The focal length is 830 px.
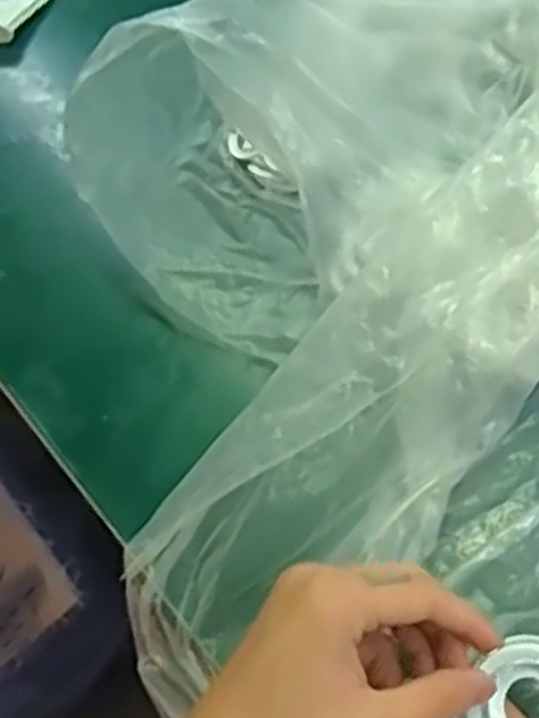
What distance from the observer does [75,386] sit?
0.50 meters

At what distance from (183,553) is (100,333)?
0.494 feet

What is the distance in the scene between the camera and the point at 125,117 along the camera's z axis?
524 millimetres

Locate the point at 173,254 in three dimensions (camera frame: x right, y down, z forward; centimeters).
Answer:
(-5.7, -6.4, 51.7)

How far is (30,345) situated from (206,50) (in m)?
0.20

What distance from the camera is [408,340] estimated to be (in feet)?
1.33

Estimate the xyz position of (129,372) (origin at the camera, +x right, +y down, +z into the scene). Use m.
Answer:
(-0.079, 0.007, 0.495)

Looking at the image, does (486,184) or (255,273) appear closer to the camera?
(486,184)

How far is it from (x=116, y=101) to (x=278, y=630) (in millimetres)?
339

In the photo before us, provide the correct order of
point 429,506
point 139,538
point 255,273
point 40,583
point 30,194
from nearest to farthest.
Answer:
point 429,506
point 139,538
point 255,273
point 30,194
point 40,583

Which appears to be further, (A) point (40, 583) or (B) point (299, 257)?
(A) point (40, 583)

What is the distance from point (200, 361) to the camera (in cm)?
49.6

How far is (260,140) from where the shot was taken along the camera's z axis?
46.6cm

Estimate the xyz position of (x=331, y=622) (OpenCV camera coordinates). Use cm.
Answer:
(2.3, 9.5, 30.2)

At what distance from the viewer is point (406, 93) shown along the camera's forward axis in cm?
54.7

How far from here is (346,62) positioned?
1.789 ft

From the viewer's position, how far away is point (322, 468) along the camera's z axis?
407mm

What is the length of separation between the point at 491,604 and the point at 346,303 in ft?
0.54

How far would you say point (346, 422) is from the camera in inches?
16.04

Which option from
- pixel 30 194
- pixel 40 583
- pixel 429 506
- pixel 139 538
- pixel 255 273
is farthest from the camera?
pixel 40 583

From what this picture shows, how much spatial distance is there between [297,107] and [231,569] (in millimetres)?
254

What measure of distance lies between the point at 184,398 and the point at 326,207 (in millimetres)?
136

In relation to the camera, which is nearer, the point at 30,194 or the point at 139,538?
the point at 139,538
